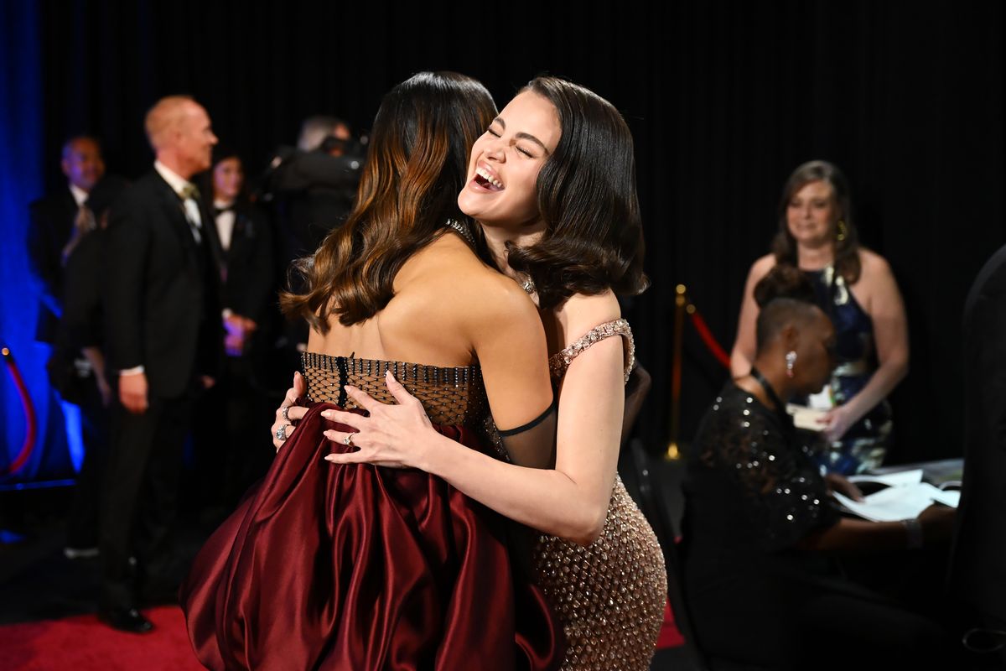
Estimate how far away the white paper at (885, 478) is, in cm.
290.6
